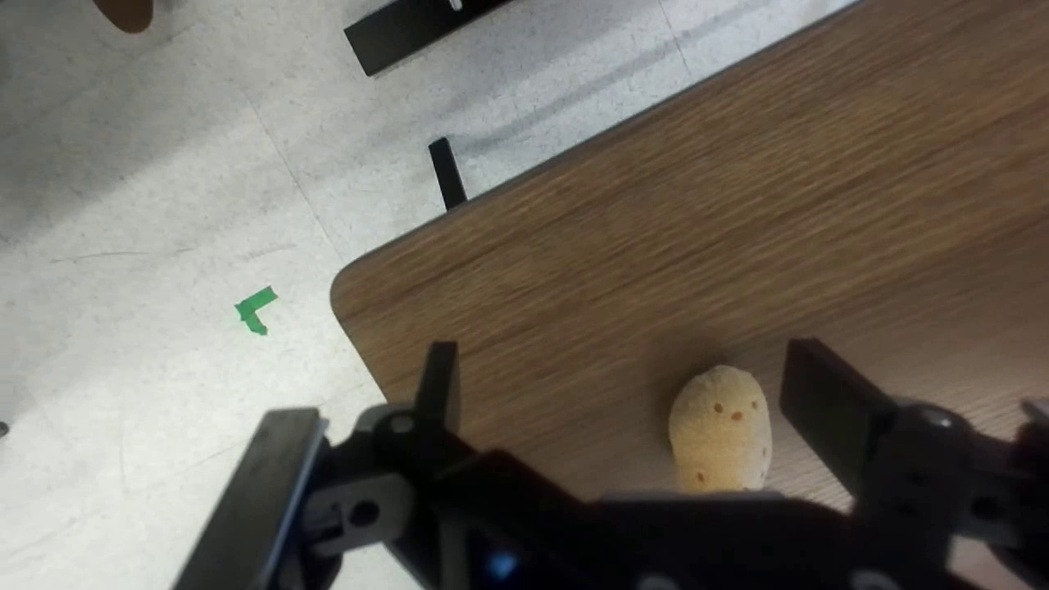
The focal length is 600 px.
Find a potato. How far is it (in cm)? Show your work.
Pixel: (721, 431)
Opposite edges: (667, 432), (771, 424)
Span in the image = sqrt((771 - 667)^2 + (432 - 424)^2) = 104 px
Physical span: about 4.1 cm
Depth = focal length * physical span / span in the image = 600 * 4.1 / 104 = 23.7 cm
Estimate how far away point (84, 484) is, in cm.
109.0
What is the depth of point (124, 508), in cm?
110.0
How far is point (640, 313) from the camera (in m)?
0.26
